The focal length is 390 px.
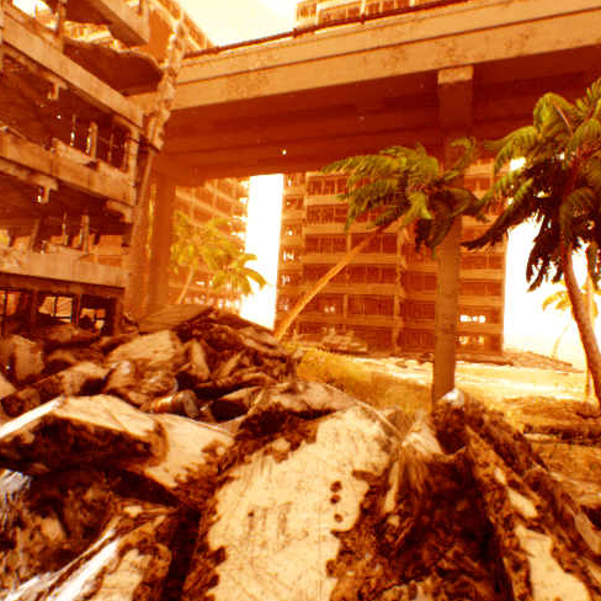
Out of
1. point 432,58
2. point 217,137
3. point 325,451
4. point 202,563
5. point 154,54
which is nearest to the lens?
point 202,563

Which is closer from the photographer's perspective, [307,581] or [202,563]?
[307,581]

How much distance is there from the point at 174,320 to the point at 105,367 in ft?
26.9

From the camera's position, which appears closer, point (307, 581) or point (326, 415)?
point (307, 581)

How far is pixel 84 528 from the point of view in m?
3.55

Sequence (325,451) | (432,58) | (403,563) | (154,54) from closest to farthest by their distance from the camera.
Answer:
1. (403,563)
2. (325,451)
3. (432,58)
4. (154,54)

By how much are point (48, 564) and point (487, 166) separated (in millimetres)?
49919

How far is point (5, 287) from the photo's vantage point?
11093mm

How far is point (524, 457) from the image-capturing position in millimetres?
3019

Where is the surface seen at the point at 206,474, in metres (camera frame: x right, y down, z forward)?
(-1.02, 1.90, 4.32)

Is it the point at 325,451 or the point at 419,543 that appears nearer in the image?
the point at 419,543

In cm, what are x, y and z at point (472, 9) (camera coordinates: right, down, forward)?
(844, -1422, 1907)

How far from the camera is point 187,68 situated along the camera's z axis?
25517mm

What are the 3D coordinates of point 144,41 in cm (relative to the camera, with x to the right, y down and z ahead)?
(-576, -963, 1504)

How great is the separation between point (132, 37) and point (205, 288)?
45703 mm

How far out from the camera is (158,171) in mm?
33496

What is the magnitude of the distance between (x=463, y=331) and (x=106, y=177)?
130 ft

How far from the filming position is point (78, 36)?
52.3 meters

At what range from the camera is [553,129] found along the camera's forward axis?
43.4 ft

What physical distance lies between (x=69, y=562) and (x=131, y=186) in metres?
13.8

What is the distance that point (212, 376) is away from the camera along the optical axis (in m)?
9.68

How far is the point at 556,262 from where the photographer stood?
15858 mm

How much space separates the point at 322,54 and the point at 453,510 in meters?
24.4
